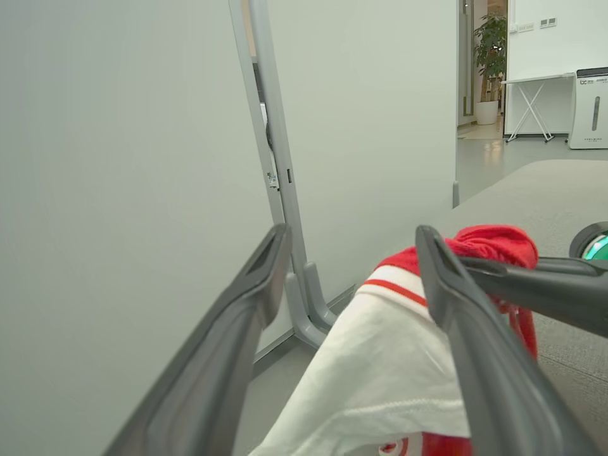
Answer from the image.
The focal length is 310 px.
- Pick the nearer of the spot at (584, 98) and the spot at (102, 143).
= spot at (102, 143)
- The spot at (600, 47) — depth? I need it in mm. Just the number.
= 2426
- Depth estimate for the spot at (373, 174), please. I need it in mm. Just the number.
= 981
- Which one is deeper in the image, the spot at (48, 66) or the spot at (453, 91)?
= spot at (453, 91)
